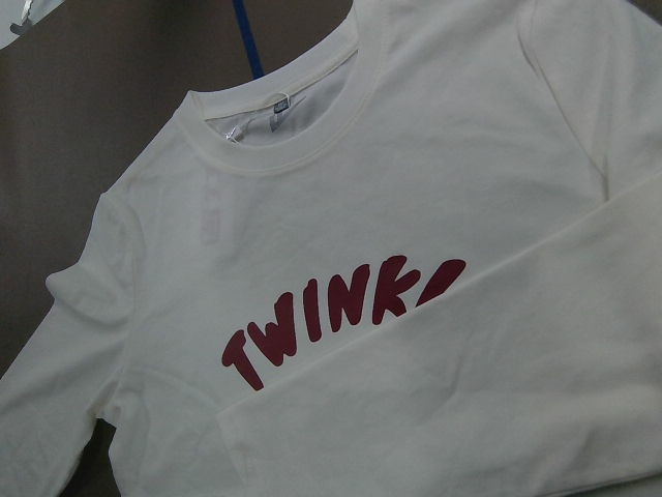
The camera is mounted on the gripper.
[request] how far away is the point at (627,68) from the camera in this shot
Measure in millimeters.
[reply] 293 mm
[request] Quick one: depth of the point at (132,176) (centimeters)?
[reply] 45.1 cm
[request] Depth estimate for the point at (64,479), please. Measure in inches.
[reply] 17.5 in
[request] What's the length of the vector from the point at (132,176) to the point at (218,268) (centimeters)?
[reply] 13.5 cm
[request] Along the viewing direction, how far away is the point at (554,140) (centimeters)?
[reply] 30.6 cm
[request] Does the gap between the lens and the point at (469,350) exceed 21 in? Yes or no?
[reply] no
